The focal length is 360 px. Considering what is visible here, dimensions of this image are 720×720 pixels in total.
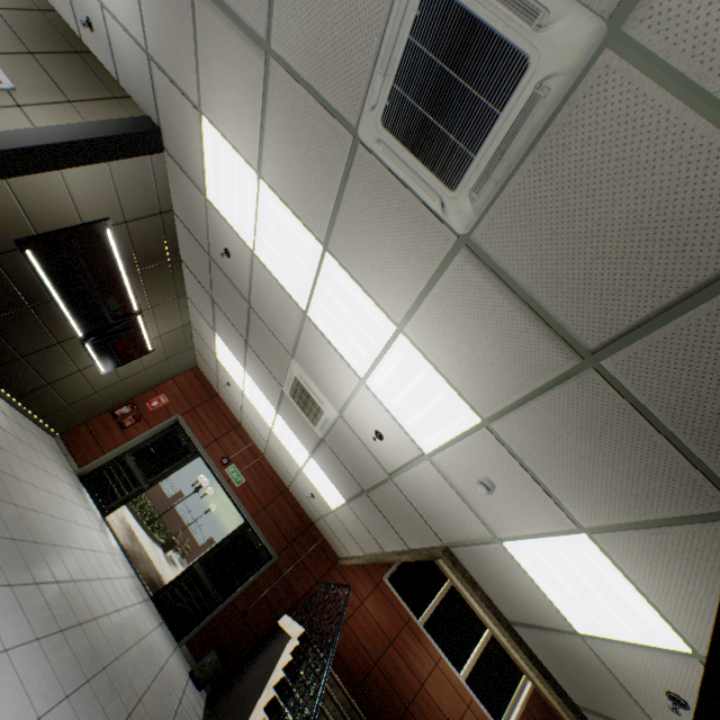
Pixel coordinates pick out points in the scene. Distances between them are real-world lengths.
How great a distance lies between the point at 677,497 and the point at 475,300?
156 centimetres

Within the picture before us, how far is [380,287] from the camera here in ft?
9.55

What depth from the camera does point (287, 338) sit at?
184 inches

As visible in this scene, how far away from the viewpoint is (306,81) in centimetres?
246

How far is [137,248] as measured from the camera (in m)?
5.54

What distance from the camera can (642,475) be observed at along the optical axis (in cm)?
207

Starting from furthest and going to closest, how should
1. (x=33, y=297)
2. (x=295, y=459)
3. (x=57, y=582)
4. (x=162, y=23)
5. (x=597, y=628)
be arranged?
(x=295, y=459) > (x=33, y=297) > (x=57, y=582) > (x=162, y=23) > (x=597, y=628)

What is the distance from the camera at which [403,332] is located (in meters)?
3.00

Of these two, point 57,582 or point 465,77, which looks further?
point 57,582

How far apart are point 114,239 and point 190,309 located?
7.90 ft

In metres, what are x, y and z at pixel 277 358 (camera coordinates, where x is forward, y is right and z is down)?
(5.25, -1.21, -0.02)

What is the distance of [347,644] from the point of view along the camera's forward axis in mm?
7617

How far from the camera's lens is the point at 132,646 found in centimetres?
465

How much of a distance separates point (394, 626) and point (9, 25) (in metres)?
12.0

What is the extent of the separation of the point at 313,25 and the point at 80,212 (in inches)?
158

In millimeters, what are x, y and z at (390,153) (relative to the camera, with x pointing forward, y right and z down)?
(2191, 188, -1257)

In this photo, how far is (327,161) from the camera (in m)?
2.67

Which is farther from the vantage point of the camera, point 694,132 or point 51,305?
point 51,305

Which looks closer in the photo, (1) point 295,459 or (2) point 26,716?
(2) point 26,716

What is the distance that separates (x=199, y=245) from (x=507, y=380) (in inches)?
190

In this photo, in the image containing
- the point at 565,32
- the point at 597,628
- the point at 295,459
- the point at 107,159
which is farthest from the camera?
the point at 295,459

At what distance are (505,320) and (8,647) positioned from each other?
4075 millimetres

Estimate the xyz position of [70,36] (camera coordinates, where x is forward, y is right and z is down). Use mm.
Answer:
(4824, -3882, -4334)
